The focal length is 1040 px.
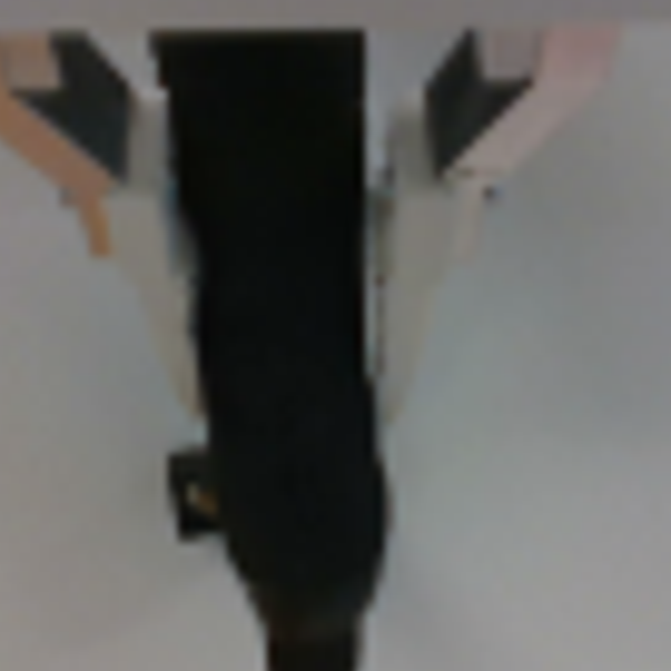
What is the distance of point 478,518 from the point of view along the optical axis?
28.8 centimetres

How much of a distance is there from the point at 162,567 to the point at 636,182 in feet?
0.551

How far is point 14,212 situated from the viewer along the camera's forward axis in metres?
0.277

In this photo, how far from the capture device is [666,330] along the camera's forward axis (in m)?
0.293

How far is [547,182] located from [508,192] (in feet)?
0.037

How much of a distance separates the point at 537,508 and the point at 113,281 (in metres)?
0.132

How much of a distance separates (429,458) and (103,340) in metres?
0.095

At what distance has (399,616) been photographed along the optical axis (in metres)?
0.290

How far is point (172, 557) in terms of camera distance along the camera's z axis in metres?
0.282

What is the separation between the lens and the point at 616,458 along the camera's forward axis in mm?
291

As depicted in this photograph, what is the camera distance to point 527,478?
0.948 ft

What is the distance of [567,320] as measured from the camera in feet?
0.950

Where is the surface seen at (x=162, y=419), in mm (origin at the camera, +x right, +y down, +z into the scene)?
(-47, 23, 282)

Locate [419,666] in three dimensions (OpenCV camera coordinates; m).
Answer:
(0.024, 0.094, 0.292)

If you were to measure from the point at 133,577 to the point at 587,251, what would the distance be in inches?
6.04

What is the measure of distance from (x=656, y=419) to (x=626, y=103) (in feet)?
0.288

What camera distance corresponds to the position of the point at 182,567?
0.283 meters

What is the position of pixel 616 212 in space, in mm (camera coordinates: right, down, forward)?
(78, -34, 290)
